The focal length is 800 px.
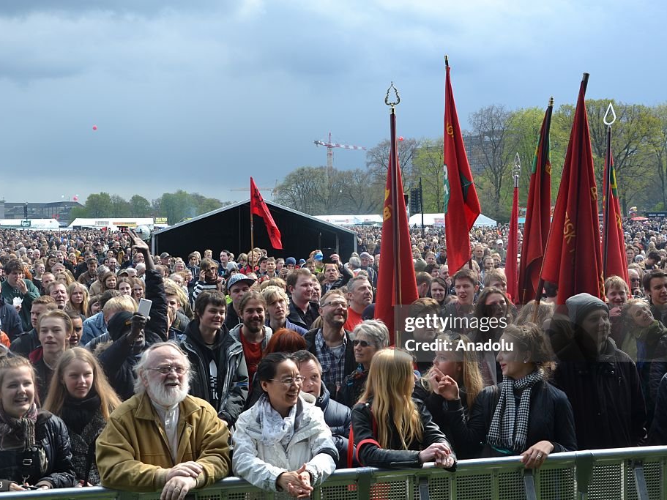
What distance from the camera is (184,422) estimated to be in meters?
3.91

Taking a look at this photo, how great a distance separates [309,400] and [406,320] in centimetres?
247

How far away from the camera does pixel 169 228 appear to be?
23.6 meters

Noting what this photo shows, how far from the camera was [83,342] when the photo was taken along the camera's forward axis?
6927mm

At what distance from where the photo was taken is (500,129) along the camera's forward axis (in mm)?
73251

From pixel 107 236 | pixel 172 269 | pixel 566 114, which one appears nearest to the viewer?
pixel 172 269

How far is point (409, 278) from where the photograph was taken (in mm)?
7731

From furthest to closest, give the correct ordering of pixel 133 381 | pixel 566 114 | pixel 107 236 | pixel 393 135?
pixel 566 114, pixel 107 236, pixel 393 135, pixel 133 381

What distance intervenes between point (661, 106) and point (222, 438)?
74.9 meters

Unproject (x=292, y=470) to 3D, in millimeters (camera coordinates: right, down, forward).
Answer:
(-201, 1079, 3931)

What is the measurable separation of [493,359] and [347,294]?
2.85 m

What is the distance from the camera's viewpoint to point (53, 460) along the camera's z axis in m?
4.11

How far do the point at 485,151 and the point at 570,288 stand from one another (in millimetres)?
68502

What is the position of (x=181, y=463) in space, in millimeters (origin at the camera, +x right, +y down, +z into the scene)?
(-717, 1008, 3790)

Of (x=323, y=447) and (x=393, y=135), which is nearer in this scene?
(x=323, y=447)

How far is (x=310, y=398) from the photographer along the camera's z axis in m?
4.43

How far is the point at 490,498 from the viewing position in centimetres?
399

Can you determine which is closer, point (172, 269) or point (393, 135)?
point (393, 135)

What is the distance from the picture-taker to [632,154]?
64829 mm

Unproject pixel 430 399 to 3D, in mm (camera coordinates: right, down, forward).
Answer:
(534, 825, 4450)

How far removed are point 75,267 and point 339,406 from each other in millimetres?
14217

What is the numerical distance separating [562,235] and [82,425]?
4.93 metres
